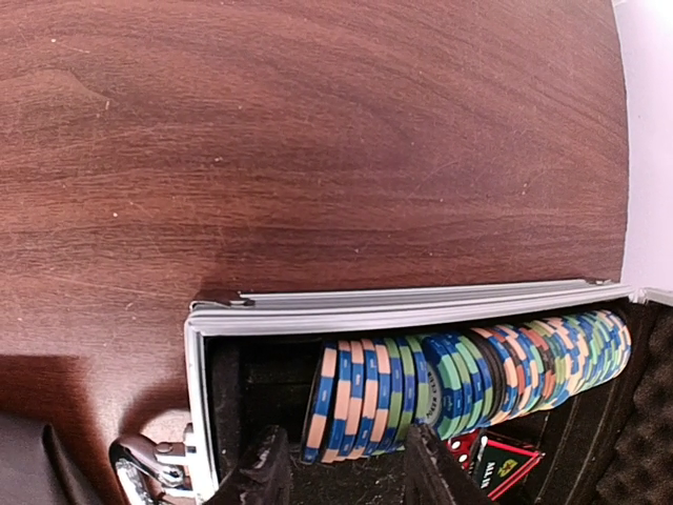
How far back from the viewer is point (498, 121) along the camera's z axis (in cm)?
14.2

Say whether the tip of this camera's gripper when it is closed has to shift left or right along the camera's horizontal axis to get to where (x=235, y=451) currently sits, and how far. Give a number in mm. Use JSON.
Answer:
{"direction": "left", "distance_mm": 31}

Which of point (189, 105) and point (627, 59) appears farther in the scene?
point (627, 59)

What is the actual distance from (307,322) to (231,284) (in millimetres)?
38

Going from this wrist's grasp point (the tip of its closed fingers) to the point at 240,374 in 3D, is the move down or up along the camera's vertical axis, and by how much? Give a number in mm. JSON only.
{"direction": "up", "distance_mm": 23}

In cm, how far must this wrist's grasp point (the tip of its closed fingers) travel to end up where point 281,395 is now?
3.5

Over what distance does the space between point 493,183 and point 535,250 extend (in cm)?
4.3

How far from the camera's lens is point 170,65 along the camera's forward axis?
100 mm

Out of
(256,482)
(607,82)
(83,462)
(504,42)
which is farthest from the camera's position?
(607,82)

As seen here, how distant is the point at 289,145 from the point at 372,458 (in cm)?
13.0

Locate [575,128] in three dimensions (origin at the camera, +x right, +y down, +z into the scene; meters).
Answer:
(0.128, -0.066, 0.159)

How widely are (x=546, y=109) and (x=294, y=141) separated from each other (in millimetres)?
128

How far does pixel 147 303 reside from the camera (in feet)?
0.35

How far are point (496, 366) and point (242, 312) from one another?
0.269ft

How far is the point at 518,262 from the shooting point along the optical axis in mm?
154

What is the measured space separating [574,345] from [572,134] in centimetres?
11.3

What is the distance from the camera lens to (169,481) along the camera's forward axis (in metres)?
0.09

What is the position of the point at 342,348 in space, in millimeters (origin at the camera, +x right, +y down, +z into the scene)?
(0, 28, 99)

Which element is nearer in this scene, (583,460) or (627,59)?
(583,460)

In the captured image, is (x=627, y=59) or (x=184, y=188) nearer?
(x=184, y=188)

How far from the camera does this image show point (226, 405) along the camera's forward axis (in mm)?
82

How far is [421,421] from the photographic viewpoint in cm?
9.5

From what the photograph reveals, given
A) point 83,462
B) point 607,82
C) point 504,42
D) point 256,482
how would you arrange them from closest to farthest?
point 256,482, point 83,462, point 504,42, point 607,82

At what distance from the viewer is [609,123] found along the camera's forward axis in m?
0.17

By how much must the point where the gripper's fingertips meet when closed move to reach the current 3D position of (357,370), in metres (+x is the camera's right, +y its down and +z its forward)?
(0.003, -0.021, 0.003)

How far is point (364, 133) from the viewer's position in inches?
4.85

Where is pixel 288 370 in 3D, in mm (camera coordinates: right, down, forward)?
(-19, 42, 120)
